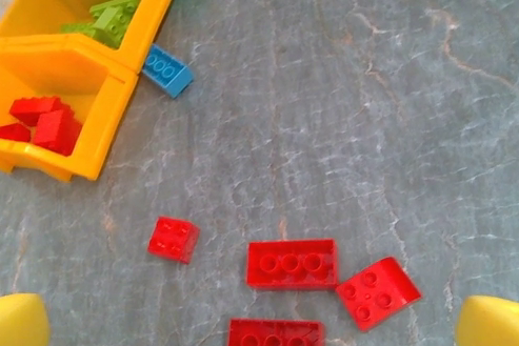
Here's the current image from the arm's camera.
From where the picture was taken, the blue brick located at (162,69) is about 42.9 cm away.
The real width of the blue brick located at (162,69) is roughly 3.2 cm.
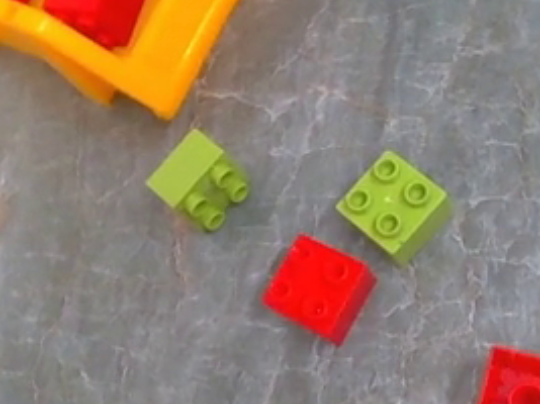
From where the picture was taken, the lime green lego located at (395,205) is about 30.7 cm away.
The real width of the lime green lego located at (395,205) is roughly 3.6 cm.
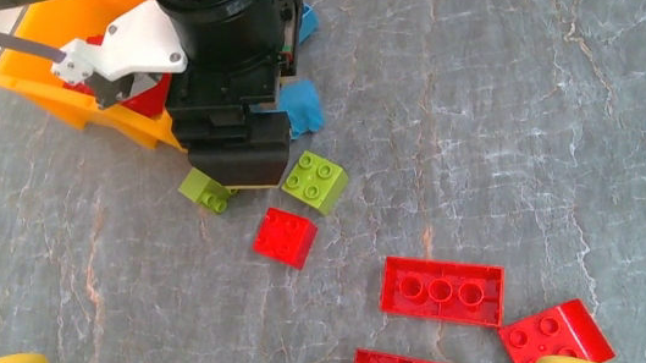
From where the picture was taken, the lime green lego located at (318,180) is about 31.9 cm away.
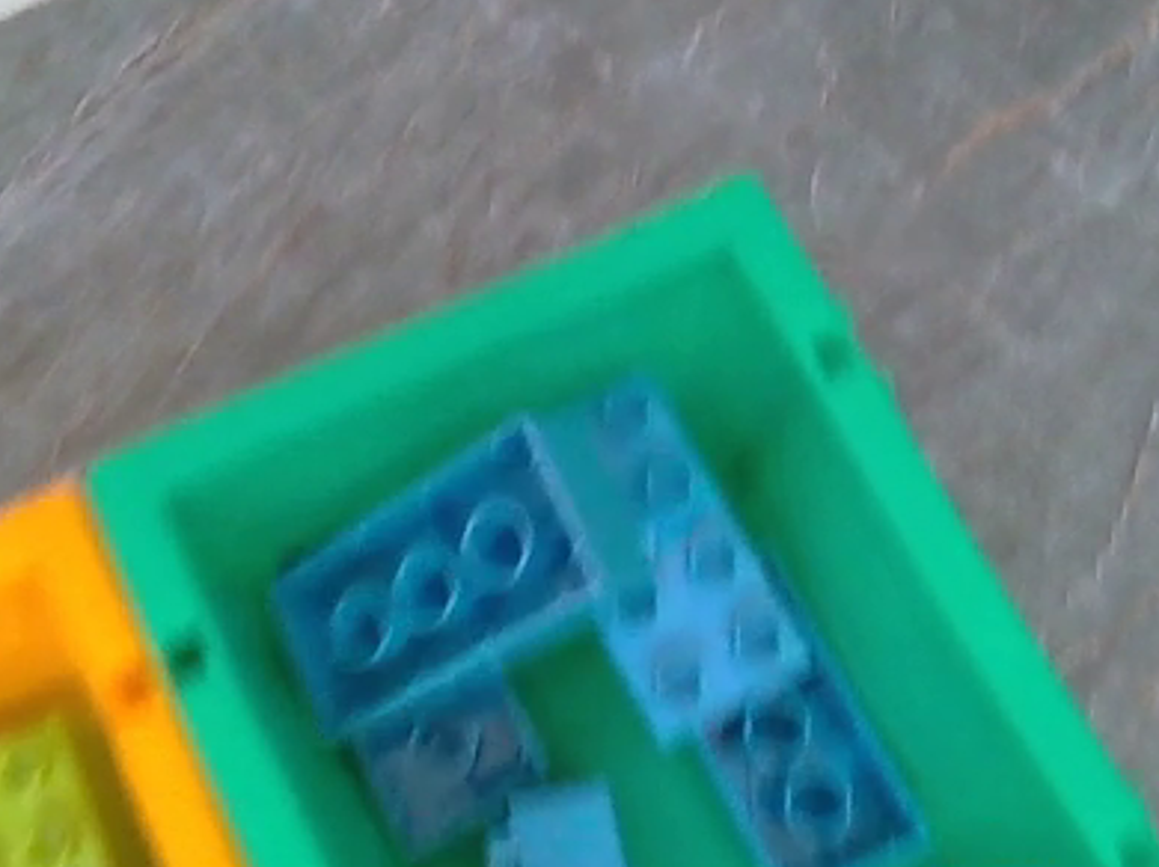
From where the picture was taken, the light blue brick located at (462,574) is about 19.8 cm away.
